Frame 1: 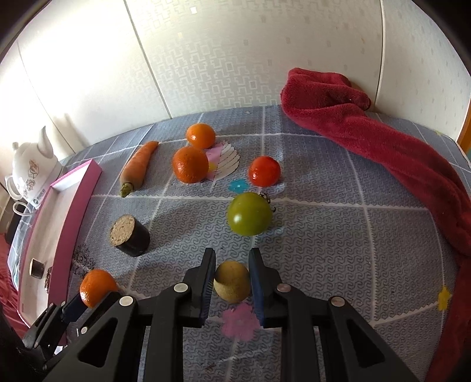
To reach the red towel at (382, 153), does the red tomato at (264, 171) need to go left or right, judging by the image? Right
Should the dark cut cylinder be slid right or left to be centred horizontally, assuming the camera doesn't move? Right
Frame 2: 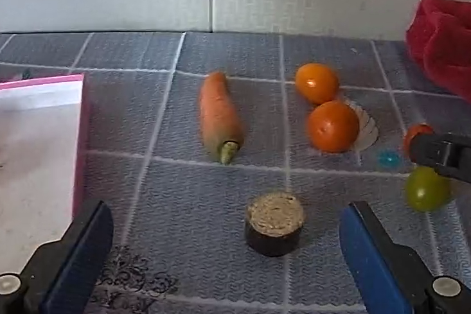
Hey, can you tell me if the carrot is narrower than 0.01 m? No
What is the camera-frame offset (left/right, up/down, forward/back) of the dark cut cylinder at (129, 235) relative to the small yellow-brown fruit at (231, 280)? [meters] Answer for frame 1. Left 0.088 m; up 0.021 m; forward 0.030 m
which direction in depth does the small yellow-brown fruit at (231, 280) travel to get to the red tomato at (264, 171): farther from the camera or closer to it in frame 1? Farther
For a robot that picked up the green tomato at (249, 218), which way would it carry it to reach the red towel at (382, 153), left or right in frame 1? Right
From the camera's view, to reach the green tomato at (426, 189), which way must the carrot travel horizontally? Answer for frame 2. Right
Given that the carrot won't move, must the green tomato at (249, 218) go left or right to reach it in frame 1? Left
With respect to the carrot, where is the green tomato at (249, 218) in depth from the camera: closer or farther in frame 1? Closer
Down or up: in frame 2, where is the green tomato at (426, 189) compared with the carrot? Down
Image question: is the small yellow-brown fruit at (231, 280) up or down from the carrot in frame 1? Down
